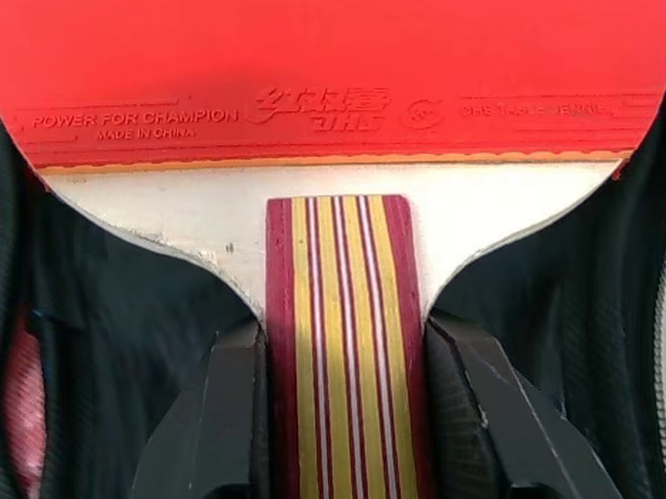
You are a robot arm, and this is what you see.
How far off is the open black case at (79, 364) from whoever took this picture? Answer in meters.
0.133 meters
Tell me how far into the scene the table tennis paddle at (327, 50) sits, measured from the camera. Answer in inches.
4.3 inches
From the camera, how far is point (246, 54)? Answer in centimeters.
10.7 centimeters
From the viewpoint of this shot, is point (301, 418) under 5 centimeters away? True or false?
False
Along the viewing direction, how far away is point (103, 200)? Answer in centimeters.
9.9 centimeters
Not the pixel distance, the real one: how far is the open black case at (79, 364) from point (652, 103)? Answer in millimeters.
136 millimeters
